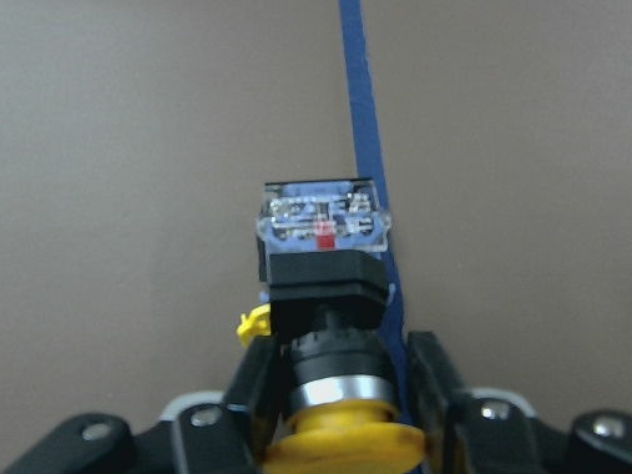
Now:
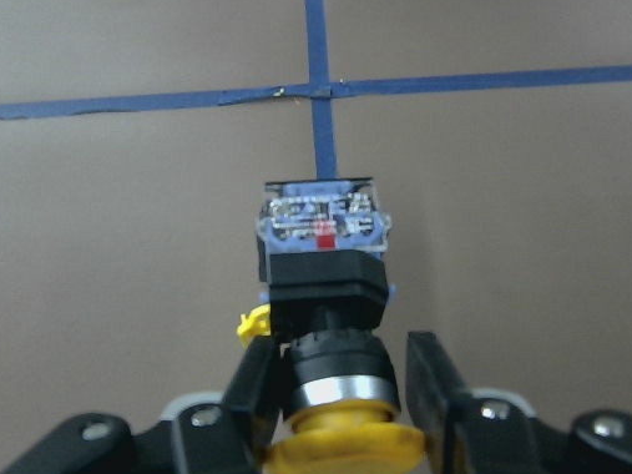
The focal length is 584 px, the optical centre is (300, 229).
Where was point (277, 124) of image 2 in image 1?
[300, 8]
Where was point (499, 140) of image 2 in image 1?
[541, 35]
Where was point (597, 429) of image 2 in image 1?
on the gripper
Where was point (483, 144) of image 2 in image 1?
[523, 37]
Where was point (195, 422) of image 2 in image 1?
on the gripper
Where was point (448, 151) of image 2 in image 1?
[486, 42]
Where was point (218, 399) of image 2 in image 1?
on the gripper
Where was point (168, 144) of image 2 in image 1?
[180, 21]
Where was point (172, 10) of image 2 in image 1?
out of view
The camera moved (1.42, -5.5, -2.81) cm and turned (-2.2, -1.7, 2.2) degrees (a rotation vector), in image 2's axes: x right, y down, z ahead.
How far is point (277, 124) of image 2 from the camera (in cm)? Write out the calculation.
Same point in image 1: (300, 8)
Lens distortion: small
With the camera's turn undone = (300, 8) rotated by (2.2, 1.7, -2.2) degrees = (308, -18)
Disparity in y = -18 - 124 = -142 px
Pixels from centre = -18 - 229 = -247 px
Depth = (focal length · move down - pixels from centre · move ahead) / disparity = (584 · (-5.5) - (-247) · (-2.81)) / (-142) = (-3212 - 694.07) / (-142) = -3906.07 / (-142) = 27.5 cm
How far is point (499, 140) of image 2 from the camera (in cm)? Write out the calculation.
Same point in image 1: (541, 35)
Lens distortion: small
With the camera's turn undone = (541, 35) rotated by (2.2, 1.7, -2.2) degrees = (557, -3)
Disparity in y = -3 - 140 = -143 px
Pixels from centre = -3 - 229 = -232 px
Depth = (focal length · move down - pixels from centre · move ahead) / disparity = (584 · (-5.5) - (-232) · (-2.81)) / (-143) = (-3212 - 651.92) / (-143) = -3863.92 / (-143) = 27.0 cm
